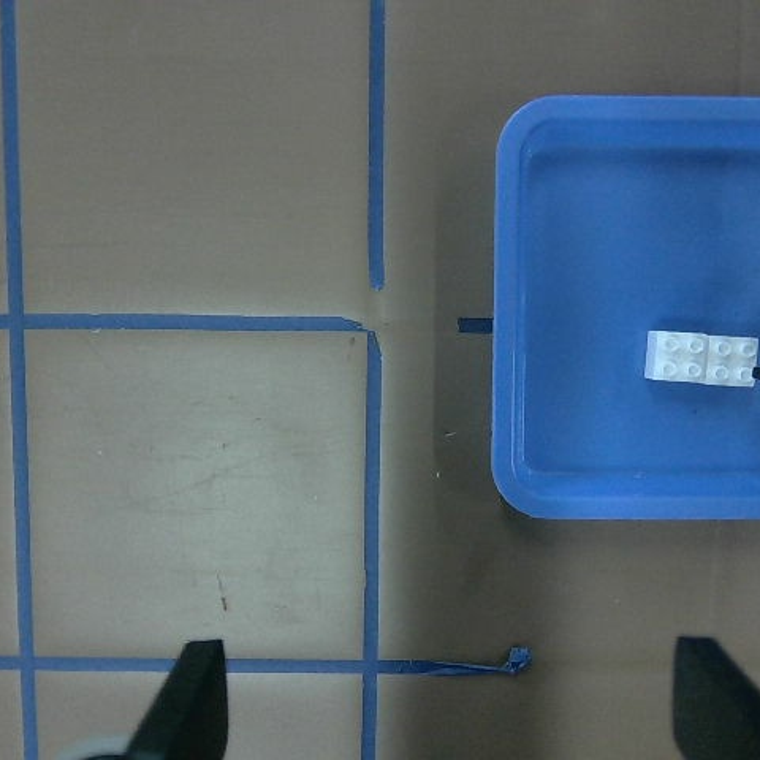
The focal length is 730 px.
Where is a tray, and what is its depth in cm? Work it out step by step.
Pixel: (640, 206)
Endpoints: (695, 98), (695, 518)
Apparent size = 518 - 98 = 420 px
Real size ≈ 26.5 cm
Distance = focal length × real size / apparent size = 730 × 26.5 / 420 = 46.1 cm
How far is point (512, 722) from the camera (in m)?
0.522
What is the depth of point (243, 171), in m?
0.486
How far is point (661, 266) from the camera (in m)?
0.492
